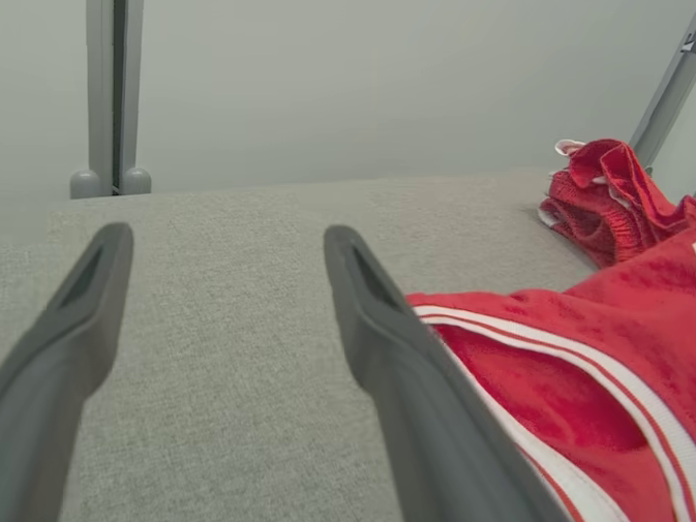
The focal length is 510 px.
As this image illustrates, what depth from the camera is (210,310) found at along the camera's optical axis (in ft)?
0.933

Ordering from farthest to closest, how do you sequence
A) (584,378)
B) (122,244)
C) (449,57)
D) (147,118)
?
(449,57), (147,118), (584,378), (122,244)

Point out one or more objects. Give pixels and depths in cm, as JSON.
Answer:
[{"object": "garment", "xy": [670, 364], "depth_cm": 24.9}]

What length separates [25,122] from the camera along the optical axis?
1.861 feet

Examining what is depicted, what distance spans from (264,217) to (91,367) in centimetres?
31.9

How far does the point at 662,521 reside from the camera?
218mm

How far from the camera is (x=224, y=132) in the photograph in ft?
2.367

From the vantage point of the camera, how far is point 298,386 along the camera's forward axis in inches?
10.09

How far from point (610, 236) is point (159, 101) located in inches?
21.05

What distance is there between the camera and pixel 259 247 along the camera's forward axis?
0.350 m

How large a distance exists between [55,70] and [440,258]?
50.4 cm

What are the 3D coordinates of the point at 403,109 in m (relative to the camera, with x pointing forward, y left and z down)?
(0.852, -0.092, -0.252)

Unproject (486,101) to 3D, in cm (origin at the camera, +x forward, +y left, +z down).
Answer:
(92.8, -23.9, -28.1)

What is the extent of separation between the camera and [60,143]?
0.606 m

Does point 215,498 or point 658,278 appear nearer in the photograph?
point 215,498

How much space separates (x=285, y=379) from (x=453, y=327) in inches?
3.35

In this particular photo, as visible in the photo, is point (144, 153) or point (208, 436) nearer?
point (208, 436)

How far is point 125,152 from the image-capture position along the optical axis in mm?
664
